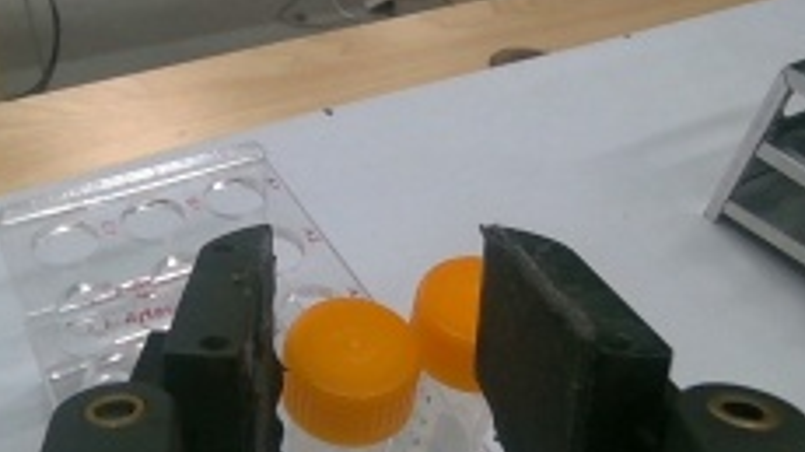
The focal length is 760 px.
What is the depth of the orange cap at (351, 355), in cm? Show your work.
Physical size ~ 2.2 cm
Opposite edges: (351, 299), (351, 446)
Apparent size = 446 - 299 = 147 px
Distance = focal length * physical size / apparent size = 760 * 2.2 / 147 = 11.4 cm
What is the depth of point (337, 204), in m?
0.321
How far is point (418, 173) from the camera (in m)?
0.339
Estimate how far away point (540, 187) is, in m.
0.337
